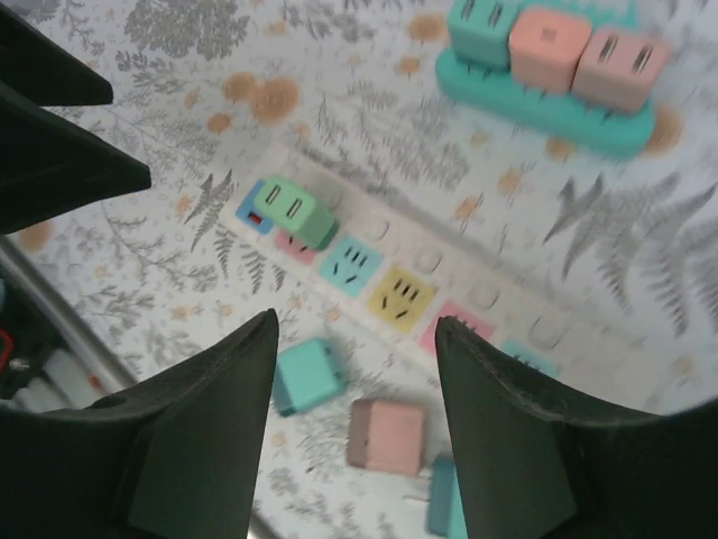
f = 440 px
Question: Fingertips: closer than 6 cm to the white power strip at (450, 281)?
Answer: nope

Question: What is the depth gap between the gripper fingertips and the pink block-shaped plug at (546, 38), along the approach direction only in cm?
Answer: 18.3

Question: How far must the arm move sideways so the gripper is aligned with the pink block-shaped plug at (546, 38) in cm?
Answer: right by 10.8

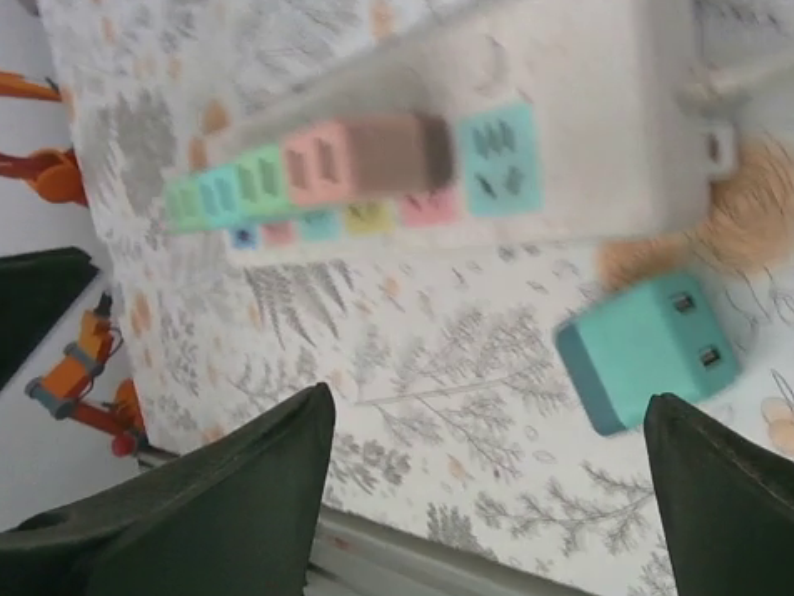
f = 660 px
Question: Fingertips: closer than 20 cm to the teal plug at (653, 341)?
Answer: yep

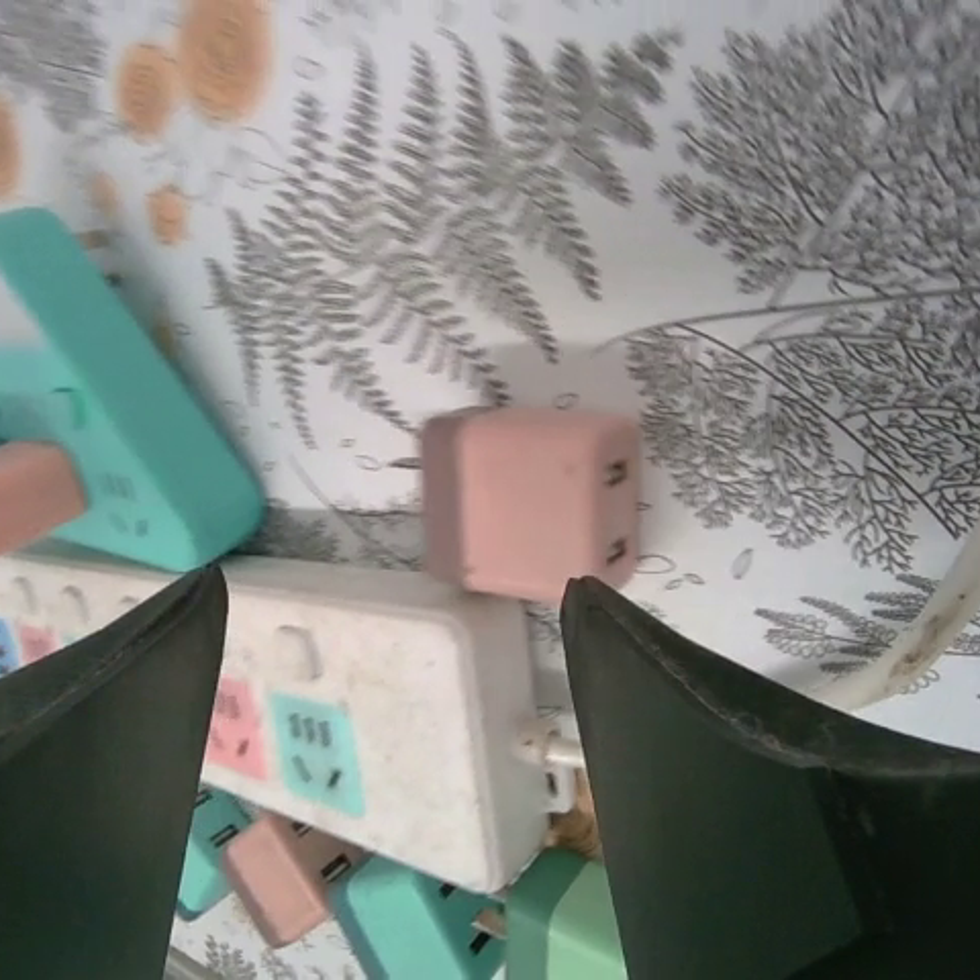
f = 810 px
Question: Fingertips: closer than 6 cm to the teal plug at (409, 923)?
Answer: nope

